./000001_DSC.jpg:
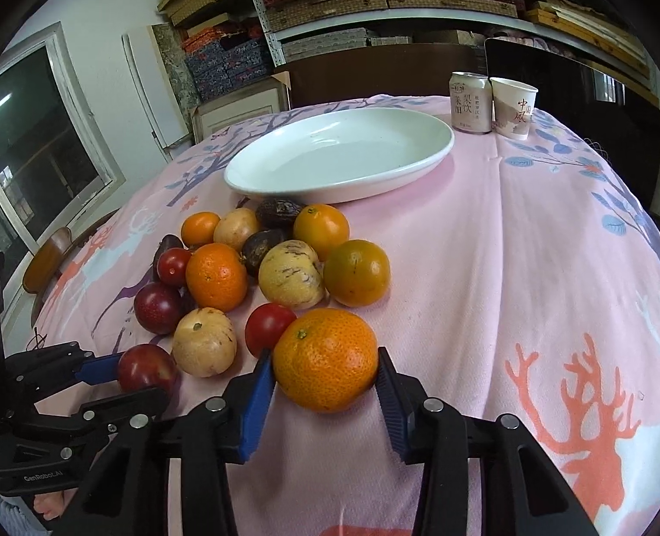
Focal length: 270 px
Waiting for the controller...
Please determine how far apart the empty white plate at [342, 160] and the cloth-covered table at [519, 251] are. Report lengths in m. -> 0.215 meters
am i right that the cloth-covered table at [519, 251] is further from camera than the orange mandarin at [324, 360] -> yes
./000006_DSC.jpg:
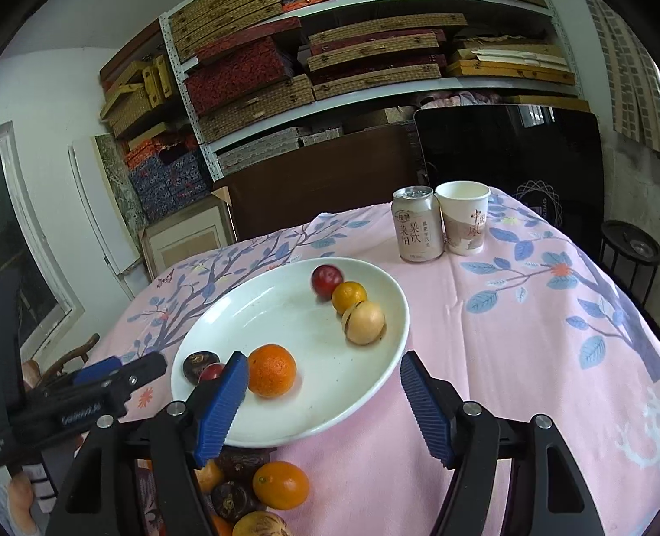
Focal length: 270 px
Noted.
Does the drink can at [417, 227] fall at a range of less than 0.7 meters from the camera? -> yes
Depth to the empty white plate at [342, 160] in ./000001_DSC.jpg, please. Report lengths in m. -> 0.293 meters
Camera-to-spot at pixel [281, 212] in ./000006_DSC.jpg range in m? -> 1.161 meters
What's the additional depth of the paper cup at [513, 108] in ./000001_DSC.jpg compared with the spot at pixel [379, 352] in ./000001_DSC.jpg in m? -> 0.142 meters
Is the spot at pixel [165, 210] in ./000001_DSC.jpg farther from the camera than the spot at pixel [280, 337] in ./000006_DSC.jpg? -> yes
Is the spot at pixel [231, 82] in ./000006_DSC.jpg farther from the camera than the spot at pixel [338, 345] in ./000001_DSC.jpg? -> yes
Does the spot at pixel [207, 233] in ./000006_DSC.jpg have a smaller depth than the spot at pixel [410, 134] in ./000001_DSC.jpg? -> no
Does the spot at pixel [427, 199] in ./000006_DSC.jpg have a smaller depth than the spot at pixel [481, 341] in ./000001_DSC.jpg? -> no
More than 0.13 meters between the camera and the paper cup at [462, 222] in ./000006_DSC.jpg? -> yes
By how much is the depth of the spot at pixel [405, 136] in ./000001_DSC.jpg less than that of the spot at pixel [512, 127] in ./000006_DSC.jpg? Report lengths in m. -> 0.466 meters
